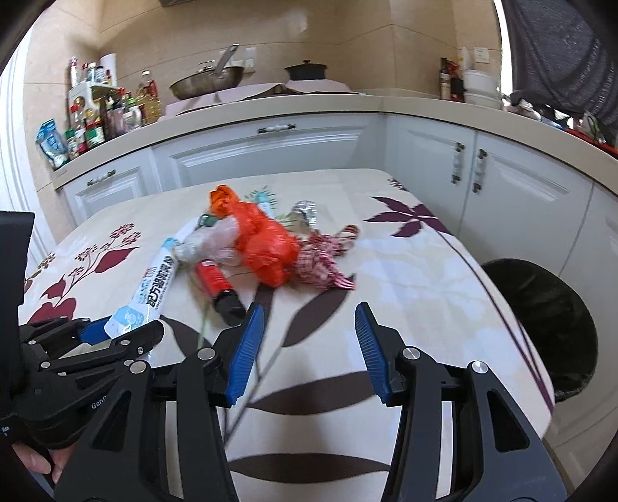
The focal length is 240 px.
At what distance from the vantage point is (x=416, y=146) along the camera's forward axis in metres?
0.676

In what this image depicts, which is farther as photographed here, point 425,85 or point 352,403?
point 425,85

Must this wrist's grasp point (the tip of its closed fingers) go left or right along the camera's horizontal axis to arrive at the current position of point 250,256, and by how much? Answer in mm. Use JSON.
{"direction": "left", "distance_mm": 49}

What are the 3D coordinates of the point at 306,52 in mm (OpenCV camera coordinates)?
(-22, -1064, 963)

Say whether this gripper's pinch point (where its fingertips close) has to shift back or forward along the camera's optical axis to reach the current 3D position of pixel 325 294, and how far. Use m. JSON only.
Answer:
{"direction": "forward", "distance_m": 0.063}

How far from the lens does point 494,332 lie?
13.7 cm

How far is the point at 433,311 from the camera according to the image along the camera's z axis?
0.165 m

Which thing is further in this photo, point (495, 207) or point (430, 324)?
point (495, 207)

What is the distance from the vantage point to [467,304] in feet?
0.540

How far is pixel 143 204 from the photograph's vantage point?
0.436m

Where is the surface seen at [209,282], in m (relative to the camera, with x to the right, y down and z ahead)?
(-0.081, 0.027, 0.180)

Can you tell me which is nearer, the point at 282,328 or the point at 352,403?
the point at 352,403

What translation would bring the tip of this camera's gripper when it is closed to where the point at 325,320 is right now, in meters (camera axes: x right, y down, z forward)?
(0.010, 0.016, 0.041)

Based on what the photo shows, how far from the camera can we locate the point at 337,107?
0.680 metres

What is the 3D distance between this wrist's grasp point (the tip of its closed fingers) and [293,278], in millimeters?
75

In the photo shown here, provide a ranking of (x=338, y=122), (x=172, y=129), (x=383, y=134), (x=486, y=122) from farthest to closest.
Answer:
(x=383, y=134) → (x=338, y=122) → (x=172, y=129) → (x=486, y=122)

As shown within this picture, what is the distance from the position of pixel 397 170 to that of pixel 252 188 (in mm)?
607

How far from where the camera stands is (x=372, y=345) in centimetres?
8.9

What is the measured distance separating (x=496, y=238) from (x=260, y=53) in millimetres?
1295

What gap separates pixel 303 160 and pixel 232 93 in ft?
1.139

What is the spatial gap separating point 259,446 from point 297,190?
35.8cm

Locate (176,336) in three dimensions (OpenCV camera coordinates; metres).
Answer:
(-0.106, 0.069, 0.158)

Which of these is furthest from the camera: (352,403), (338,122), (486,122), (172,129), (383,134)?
(383,134)

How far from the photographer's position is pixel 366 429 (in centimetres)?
10.1

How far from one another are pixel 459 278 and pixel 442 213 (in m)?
0.565

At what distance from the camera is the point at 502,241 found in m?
0.468

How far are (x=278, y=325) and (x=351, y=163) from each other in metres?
0.776
